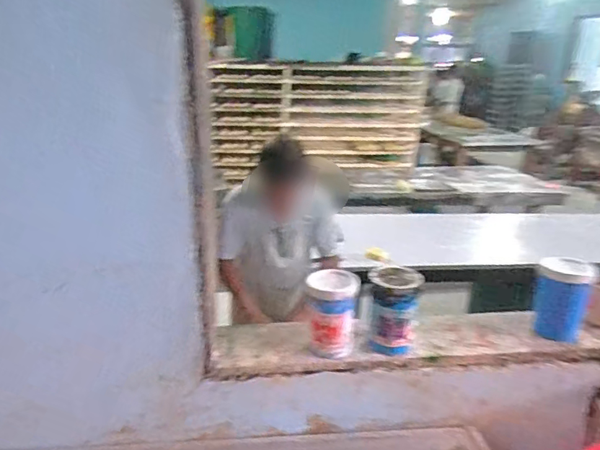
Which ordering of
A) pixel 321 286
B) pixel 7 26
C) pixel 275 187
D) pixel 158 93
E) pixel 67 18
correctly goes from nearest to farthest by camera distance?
1. pixel 7 26
2. pixel 67 18
3. pixel 158 93
4. pixel 321 286
5. pixel 275 187

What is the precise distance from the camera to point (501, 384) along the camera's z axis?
0.928 metres

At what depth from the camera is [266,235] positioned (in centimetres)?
200.2

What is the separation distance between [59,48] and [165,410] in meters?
0.641

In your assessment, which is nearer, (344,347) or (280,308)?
(344,347)

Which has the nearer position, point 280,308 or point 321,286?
point 321,286

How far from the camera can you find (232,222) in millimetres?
2018

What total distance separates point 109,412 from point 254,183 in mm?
1218

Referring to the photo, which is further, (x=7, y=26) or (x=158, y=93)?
(x=158, y=93)

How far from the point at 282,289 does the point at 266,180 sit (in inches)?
17.71

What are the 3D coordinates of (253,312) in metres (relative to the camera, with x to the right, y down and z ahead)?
(-0.195, 0.368, 2.017)

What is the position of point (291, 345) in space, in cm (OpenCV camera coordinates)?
(-1.8, 23.7, 94.5)

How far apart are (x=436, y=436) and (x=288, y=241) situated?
114.2cm

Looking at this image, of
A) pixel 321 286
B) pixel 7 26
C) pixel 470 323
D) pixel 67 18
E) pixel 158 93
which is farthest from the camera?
pixel 470 323

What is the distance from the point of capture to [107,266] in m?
0.781

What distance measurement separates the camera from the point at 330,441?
35.84 inches

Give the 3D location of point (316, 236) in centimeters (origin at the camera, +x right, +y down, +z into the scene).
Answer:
(6.6, 5.0, 204.5)

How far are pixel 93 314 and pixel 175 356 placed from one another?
0.160 metres

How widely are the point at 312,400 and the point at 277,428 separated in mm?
86

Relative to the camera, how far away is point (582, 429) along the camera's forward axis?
99.2 cm

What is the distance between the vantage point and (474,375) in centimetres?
92.8

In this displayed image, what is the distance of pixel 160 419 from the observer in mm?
885

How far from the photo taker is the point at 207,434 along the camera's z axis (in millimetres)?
895
